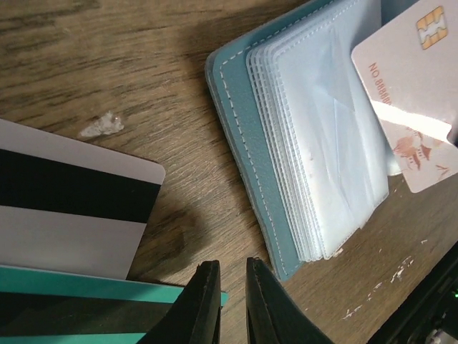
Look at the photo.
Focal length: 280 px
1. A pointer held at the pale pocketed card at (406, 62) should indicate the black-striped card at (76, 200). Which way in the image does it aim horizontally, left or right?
left
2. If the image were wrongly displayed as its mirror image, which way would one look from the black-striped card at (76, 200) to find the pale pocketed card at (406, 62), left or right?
left
